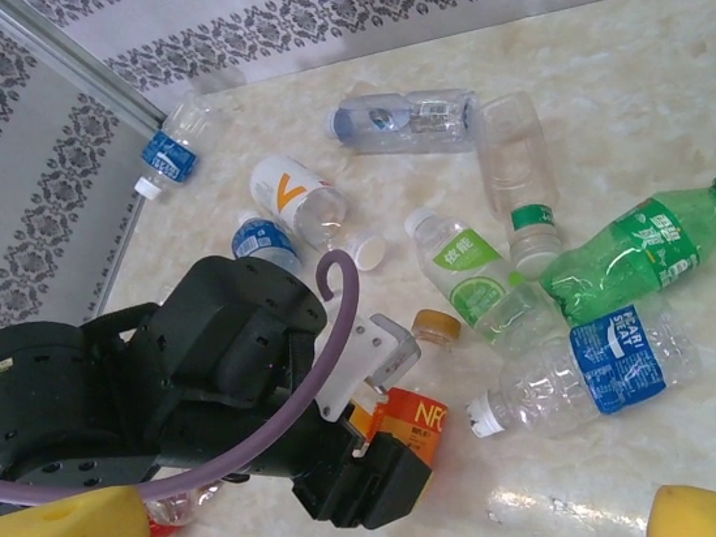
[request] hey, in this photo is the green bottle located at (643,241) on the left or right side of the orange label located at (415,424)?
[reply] Right
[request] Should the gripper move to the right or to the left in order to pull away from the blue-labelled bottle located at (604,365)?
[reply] Left
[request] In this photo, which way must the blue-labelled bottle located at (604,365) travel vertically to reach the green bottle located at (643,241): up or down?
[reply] Up
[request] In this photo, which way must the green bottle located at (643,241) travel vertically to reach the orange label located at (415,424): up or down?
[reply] Down
